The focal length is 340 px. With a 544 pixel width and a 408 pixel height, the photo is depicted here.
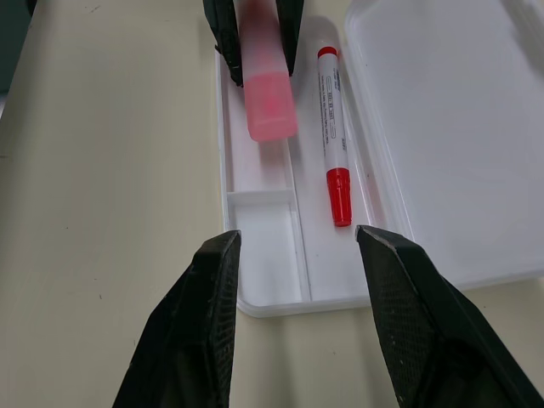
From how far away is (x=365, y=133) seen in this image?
0.680 ft

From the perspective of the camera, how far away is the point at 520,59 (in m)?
0.154

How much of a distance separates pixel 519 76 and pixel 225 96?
0.160 meters

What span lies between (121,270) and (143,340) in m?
0.128

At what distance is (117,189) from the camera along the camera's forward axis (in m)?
0.197

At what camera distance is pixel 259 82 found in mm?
181

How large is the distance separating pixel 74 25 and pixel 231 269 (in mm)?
254

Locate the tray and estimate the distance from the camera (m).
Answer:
[264,290], 0.177 m

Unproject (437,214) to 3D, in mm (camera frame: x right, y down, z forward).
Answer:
(87, 6, 171)

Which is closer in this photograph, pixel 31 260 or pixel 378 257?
pixel 378 257

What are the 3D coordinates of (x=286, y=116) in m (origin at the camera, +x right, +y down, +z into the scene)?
(0.010, -0.046, 0.176)

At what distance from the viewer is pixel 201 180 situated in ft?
0.657

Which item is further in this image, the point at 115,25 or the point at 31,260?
the point at 115,25

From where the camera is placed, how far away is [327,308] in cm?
17.3

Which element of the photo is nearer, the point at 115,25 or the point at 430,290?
the point at 430,290

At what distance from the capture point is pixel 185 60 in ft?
0.767

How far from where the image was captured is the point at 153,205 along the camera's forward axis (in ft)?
0.636

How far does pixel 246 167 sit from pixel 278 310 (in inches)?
3.36
